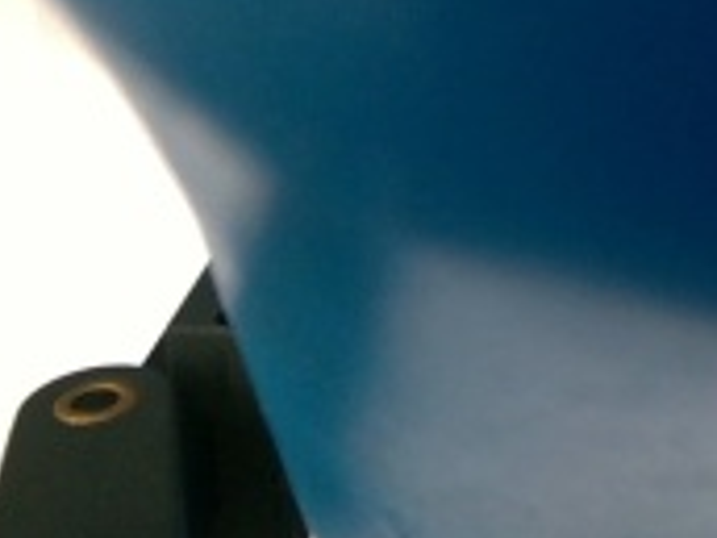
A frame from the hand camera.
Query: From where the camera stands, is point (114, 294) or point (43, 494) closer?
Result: point (43, 494)
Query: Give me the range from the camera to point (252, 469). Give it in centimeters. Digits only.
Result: 8.7
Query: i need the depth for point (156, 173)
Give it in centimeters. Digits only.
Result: 37.9
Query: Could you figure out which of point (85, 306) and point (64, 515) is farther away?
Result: point (85, 306)
